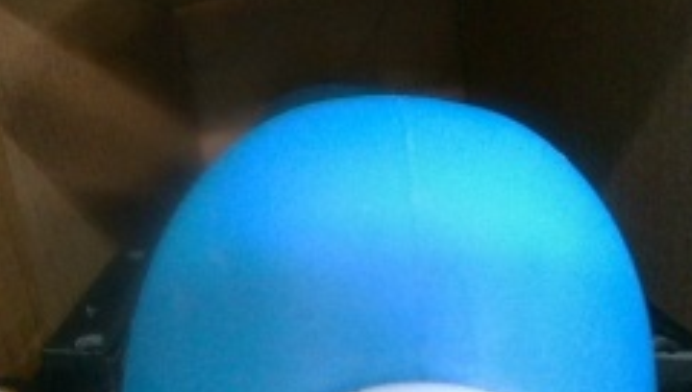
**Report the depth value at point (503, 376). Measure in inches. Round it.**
3 inches

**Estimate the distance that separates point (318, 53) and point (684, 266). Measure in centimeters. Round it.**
14 centimeters

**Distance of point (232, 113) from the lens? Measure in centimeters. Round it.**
21 centimeters

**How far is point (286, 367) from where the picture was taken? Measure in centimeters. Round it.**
7 centimeters

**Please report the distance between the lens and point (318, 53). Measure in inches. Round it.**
8 inches

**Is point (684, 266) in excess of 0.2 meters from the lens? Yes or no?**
no

